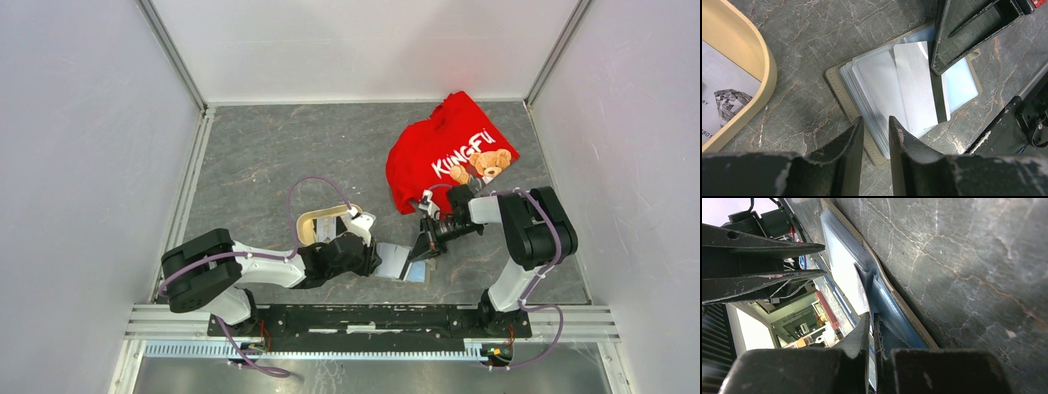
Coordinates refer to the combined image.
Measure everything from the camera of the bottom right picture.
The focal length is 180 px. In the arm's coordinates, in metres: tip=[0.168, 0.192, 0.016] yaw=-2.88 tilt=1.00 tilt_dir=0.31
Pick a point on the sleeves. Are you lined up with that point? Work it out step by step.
Sleeves: at (885, 301)
Where the gripper would land, going straight down: (884, 309)
Offset right in the image ≈ 0.010 m
Offset up in the image ≈ 0.030 m
Image right, in the arm's axes = (cos(yaw), sin(yaw)) = (cos(-2.88), sin(-2.88)) = (-0.966, -0.259)
Image up, in the arm's axes = (-sin(yaw), cos(yaw)) = (0.259, -0.966)
Move = offset right × image right + offset up × image up = 0.010 × (-0.966, -0.259) + 0.030 × (0.259, -0.966) = (-0.002, -0.032) m
Goal = tip + move = (0.168, 0.192) + (-0.002, -0.032) = (0.166, 0.160) m
Distance to move = √((-0.002)² + (-0.032)²) = 0.032 m
Lined up (within 0.02 m)? 0.032 ≥ 0.02, so no
